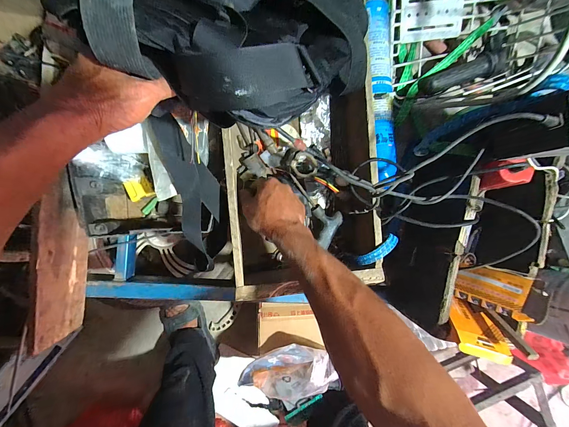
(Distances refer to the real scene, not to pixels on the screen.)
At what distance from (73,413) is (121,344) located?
232 mm

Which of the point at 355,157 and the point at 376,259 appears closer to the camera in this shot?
the point at 376,259

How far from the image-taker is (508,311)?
36.2 centimetres

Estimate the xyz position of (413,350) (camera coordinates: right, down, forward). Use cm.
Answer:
(11.3, 12.0, 22.2)

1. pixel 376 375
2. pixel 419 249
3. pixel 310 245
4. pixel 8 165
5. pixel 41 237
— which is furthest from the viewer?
pixel 419 249

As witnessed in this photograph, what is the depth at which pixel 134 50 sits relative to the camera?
0.686 ft

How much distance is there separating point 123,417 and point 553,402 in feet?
5.576

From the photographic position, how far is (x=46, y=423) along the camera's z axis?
0.801m

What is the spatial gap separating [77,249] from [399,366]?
487 millimetres

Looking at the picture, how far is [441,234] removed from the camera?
40.8cm

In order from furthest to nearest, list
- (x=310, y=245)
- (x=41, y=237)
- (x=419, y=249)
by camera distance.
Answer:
(x=419, y=249), (x=41, y=237), (x=310, y=245)

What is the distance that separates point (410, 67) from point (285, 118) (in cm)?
39.8

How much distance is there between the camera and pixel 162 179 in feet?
1.235

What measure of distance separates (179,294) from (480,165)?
0.527 metres

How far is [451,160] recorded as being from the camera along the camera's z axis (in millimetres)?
386

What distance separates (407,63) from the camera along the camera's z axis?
1.618ft

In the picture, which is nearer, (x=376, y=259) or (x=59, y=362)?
(x=376, y=259)

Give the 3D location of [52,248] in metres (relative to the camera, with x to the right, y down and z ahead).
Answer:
(-0.337, 0.051, 0.369)

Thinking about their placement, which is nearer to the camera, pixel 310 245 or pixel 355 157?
pixel 310 245

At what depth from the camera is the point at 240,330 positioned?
910 mm

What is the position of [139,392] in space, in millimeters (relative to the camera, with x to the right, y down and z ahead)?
(-467, 578, 819)

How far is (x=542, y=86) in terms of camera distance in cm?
29.9

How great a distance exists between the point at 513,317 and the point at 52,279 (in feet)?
2.191
